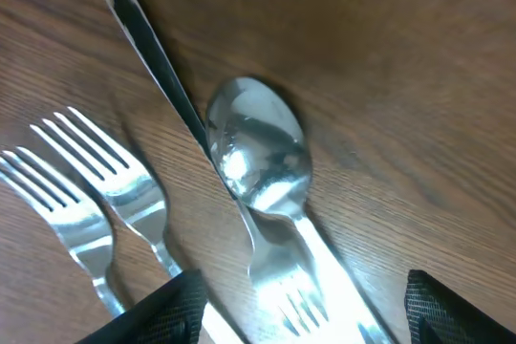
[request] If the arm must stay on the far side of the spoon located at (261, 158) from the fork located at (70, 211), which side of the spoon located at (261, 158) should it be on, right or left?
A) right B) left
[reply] A
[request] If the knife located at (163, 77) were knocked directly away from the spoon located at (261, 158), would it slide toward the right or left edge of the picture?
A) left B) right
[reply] A
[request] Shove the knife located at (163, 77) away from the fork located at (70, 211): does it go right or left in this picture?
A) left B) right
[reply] B
